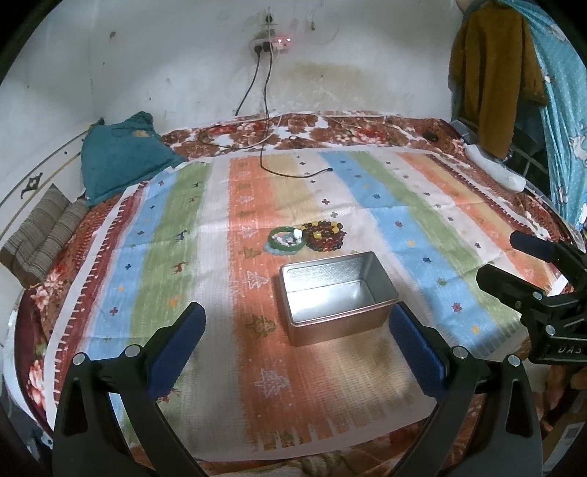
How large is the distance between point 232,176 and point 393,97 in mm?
1025

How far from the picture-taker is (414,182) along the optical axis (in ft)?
2.092

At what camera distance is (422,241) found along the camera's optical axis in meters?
0.437

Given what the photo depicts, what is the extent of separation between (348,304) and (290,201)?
0.977 ft

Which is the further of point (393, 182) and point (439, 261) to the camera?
point (393, 182)

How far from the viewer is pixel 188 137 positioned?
2.850 ft

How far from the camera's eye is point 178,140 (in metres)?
0.849

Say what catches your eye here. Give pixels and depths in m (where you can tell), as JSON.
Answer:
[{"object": "green bangle", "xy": [286, 240]}, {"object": "black cable", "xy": [330, 169]}, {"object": "wall socket strip", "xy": [272, 44]}, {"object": "empty open metal tin", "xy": [336, 297], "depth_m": 0.336}, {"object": "teal cushion", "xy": [121, 154], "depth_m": 0.621}, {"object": "striped cloth", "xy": [422, 220], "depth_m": 0.491}]

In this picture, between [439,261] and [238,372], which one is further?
[439,261]

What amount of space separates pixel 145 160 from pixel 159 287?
586 millimetres

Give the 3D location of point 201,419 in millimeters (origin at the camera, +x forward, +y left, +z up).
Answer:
(185, 112, -207)

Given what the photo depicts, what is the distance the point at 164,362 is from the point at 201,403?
0.211 meters

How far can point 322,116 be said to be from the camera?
3.229ft

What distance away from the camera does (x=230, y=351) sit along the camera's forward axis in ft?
0.855

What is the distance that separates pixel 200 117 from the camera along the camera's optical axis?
0.924 m

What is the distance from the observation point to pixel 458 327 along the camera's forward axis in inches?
10.90

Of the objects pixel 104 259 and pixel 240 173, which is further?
pixel 240 173

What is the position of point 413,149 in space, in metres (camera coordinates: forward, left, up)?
(0.894, -0.544, 0.436)
